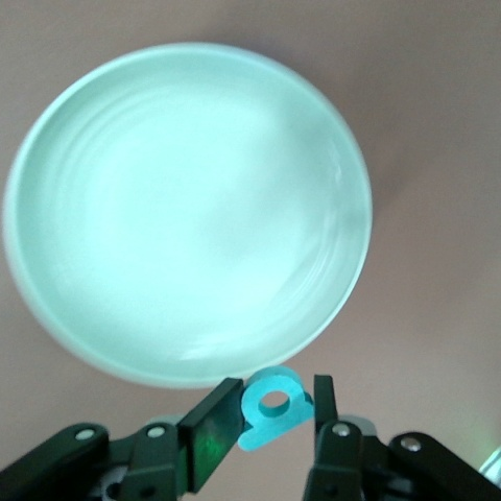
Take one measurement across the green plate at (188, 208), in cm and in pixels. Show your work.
True span ≈ 20.1 cm
Opposite edges: (187, 44), (187, 386)
Span in pixels = 386 − 44 = 342 px
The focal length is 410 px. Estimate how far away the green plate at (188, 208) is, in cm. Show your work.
Depth = focal length × true span / span in pixels = 410 × 20.1 / 342 = 24.1 cm
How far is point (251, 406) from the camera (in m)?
0.15
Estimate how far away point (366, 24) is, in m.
0.23
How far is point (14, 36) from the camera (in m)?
0.19
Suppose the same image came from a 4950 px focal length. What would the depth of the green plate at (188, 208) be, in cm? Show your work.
Depth = focal length × true span / span in pixels = 4950 × 20.1 / 342 = 290.9 cm
